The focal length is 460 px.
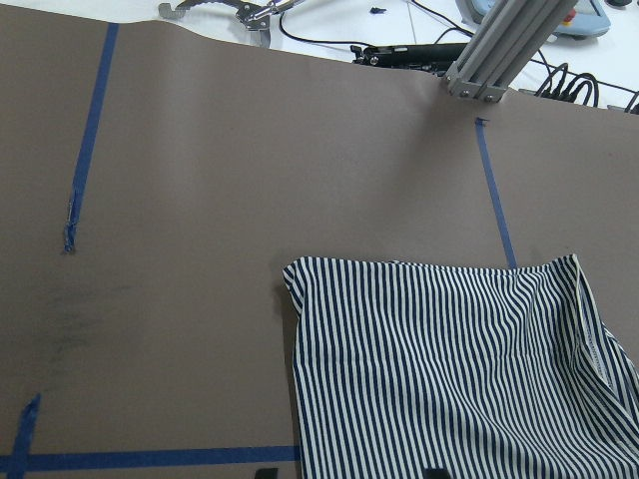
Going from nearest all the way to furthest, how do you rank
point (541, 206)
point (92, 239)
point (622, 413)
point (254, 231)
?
point (92, 239) < point (254, 231) < point (622, 413) < point (541, 206)

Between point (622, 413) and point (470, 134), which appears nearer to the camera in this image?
point (622, 413)

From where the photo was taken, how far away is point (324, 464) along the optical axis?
12.68 inches

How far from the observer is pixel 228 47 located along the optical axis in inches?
17.36

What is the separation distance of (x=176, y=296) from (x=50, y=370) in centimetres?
8.9

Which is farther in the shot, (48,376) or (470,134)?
(470,134)

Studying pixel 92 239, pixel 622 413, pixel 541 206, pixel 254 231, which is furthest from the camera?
pixel 541 206

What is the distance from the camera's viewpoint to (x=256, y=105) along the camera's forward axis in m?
0.420

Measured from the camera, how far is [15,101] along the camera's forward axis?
0.354m

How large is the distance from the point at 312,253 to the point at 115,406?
17.9 centimetres

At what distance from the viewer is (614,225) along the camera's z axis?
19.26 inches

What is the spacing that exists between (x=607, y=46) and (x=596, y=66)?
0.061m

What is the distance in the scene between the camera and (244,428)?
32.1 centimetres

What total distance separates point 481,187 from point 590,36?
1.692 ft

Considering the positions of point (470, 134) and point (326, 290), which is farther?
point (470, 134)

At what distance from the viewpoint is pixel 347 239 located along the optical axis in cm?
40.3

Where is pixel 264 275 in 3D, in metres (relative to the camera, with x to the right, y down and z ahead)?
(-0.043, 0.026, 0.357)

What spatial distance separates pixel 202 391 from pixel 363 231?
0.189 metres

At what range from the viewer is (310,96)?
440mm

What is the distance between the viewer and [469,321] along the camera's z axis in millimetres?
402

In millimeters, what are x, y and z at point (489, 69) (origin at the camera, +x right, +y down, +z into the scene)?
(177, -180, 483)

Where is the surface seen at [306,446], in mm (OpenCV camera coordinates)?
(-10, 143, 324)

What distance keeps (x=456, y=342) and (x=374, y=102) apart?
0.241 meters
